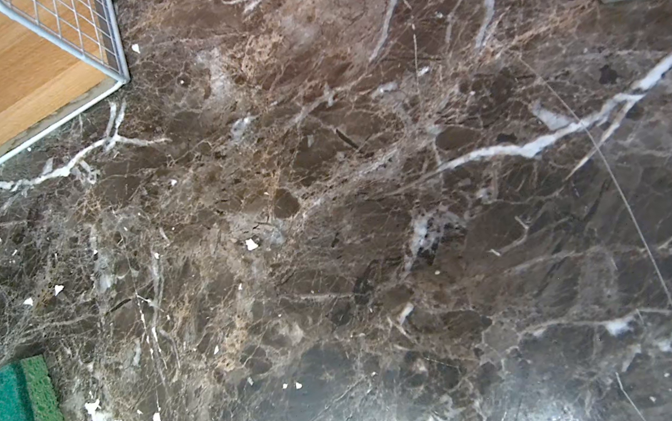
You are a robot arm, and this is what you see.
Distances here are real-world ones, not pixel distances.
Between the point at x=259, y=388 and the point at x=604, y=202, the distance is 20 centimetres.
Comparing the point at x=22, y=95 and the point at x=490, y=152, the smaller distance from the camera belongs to the point at x=490, y=152.
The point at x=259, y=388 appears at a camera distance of 20 centimetres.
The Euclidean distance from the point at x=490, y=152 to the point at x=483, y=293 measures 7 centimetres.
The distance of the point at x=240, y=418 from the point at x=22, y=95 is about 26 centimetres.
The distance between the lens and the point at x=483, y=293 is 18 centimetres.
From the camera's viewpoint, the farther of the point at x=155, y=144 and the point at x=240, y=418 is the point at x=155, y=144.
